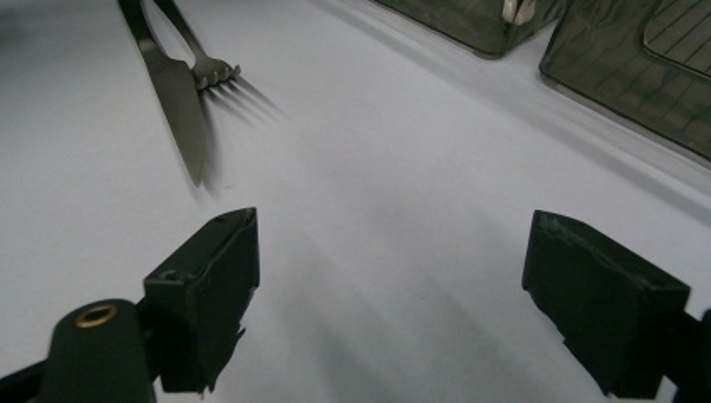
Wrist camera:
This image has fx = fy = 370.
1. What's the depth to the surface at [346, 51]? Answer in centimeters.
~21.1 cm
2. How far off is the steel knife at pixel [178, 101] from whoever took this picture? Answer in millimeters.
~179 mm
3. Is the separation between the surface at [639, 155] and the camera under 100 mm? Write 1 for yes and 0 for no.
0
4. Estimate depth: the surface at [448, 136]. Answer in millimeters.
~168 mm
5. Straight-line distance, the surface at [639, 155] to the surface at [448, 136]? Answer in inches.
~3.3 in
